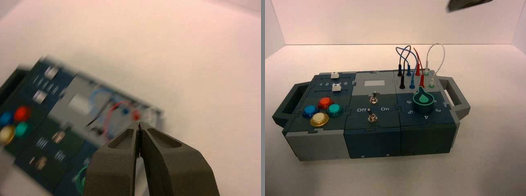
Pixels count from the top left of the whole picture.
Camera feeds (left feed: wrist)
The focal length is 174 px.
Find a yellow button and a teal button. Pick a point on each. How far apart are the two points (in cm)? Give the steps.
Yellow button: at (6, 135), depth ≈ 33.1 cm
Teal button: at (22, 129), depth ≈ 33.0 cm
Difference across the image ≈ 3.4 cm
Depth difference = 33.1 - 33.0 = 0.1 cm
Total distance = sqrt(difference across the image^2 + depth difference^2) = sqrt(3.4^2 + 0.1^2) = 3.4 cm
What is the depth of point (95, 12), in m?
0.57
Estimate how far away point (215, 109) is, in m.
0.39
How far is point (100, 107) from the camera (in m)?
0.34
